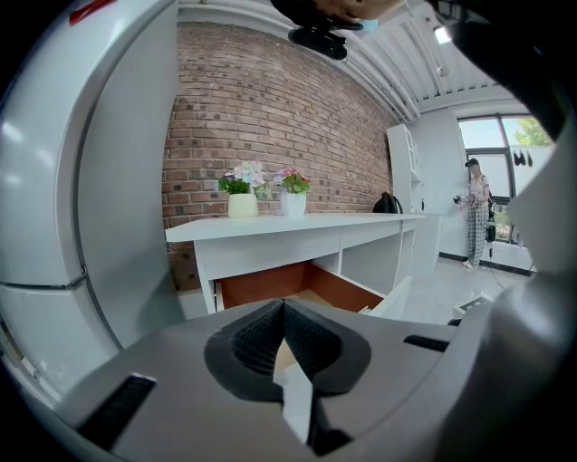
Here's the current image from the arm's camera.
* **the desk at pixel (297, 226) camera depth:** 7.8 inches.
* **measured depth of the surface at (209, 200):** 25.5 inches.
* **depth to the surface at (187, 282):** 24.5 inches.
